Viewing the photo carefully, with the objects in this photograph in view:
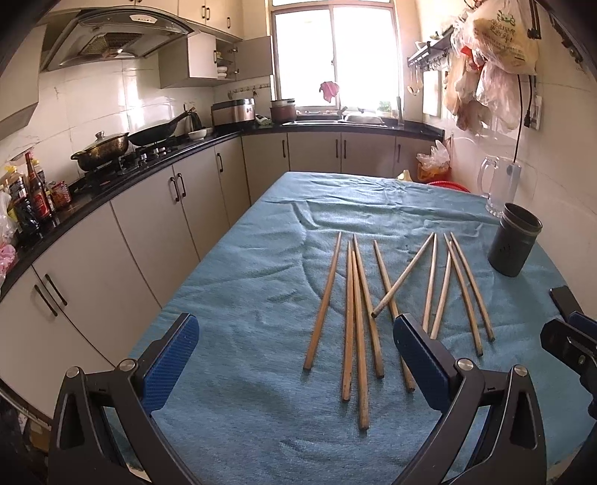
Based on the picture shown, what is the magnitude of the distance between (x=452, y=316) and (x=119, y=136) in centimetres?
127.5

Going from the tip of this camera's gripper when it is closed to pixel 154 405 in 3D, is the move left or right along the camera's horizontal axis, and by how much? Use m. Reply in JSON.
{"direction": "left", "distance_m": 0.052}

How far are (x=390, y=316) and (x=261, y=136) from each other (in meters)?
1.578

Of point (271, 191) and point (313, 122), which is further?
point (313, 122)

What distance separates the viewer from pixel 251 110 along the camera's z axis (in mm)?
1501

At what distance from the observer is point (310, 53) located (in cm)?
152.1

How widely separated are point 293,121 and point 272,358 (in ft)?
6.398

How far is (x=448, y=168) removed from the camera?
1103 mm

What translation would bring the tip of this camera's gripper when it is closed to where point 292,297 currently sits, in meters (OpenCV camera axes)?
(-0.005, 0.023, 0.134)

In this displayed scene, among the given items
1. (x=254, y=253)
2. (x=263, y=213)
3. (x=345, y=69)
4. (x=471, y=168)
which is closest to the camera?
(x=254, y=253)

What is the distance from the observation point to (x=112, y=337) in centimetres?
64.6

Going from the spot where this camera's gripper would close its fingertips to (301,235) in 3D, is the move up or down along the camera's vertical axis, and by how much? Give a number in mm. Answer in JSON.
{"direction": "up", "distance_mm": 56}

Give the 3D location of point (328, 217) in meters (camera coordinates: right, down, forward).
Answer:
(0.058, -0.057, 0.421)

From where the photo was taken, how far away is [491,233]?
35.6cm

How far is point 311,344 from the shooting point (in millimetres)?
207

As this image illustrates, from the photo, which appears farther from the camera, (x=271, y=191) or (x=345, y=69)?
(x=345, y=69)

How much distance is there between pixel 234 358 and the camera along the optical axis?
198mm

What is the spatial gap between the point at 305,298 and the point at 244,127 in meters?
1.651

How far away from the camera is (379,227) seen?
1.274 ft

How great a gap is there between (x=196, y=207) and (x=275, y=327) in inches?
44.10

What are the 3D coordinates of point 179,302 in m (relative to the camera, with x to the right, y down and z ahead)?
(-0.147, 0.068, 0.256)

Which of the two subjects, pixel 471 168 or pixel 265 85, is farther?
pixel 265 85

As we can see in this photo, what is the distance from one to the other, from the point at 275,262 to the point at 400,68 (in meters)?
2.046

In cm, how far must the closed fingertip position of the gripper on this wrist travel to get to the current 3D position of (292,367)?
9.6

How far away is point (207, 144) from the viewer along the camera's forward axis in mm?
1164

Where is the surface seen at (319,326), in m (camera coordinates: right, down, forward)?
(0.023, 0.079, 0.225)

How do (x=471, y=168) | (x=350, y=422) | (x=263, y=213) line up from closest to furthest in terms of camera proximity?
(x=350, y=422) → (x=263, y=213) → (x=471, y=168)
